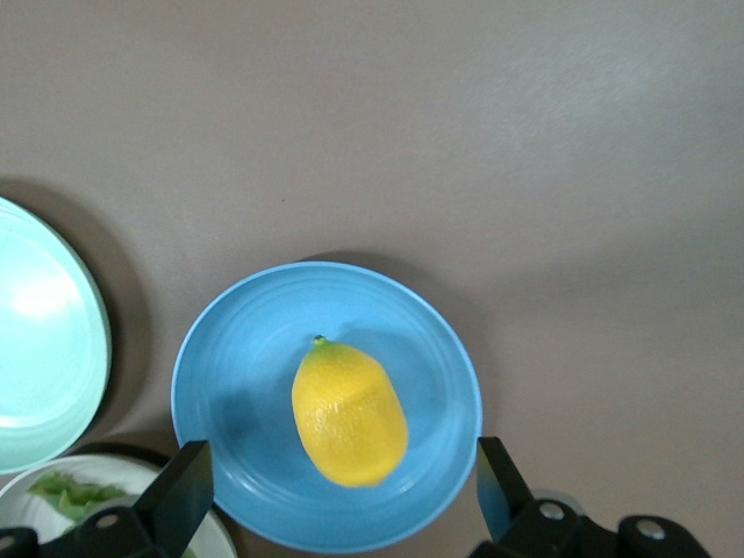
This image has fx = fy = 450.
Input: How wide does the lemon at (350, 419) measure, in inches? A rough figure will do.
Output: About 2 in, judging by the image.
